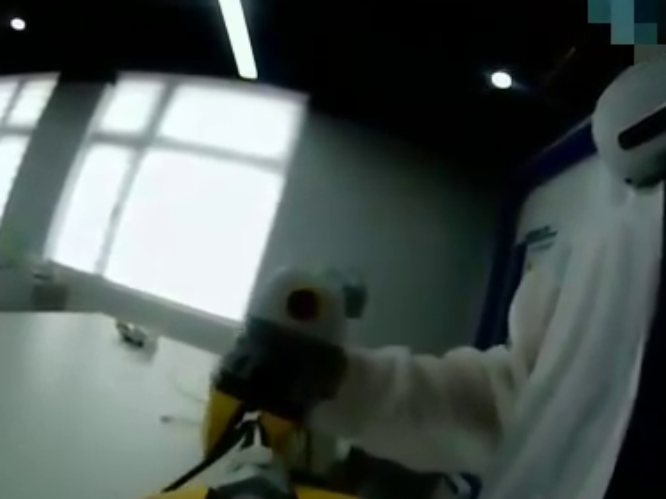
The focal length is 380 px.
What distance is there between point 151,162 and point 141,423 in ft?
7.42

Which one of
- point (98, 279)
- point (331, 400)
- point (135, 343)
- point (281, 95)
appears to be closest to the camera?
point (331, 400)

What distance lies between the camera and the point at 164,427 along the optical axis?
0.73 meters

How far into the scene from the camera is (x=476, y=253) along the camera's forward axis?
2.57 meters

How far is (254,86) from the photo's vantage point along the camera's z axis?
266.0 centimetres

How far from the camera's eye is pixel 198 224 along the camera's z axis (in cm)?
245.8

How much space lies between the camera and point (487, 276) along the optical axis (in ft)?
8.38

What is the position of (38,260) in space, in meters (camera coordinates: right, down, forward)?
(-2.188, -0.013, 2.210)

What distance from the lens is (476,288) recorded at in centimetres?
252.8

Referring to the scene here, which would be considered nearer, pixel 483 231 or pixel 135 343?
pixel 135 343

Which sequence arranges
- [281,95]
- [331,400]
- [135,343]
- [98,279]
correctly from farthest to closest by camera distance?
1. [281,95]
2. [98,279]
3. [135,343]
4. [331,400]

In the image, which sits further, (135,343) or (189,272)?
(189,272)

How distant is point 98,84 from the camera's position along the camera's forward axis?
2506 millimetres

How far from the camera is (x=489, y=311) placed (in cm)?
234.1

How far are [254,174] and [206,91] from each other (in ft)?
2.69

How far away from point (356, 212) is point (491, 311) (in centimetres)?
110.8

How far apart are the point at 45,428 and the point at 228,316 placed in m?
1.92

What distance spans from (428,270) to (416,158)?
0.80 m

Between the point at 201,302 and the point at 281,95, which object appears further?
the point at 281,95

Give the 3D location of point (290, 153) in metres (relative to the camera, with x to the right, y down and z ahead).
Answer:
(-0.273, -0.673, 2.569)

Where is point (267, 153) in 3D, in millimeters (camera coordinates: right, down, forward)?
(-436, -685, 2581)

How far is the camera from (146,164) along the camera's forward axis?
248.7 cm

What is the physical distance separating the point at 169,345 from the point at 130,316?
2.671 feet
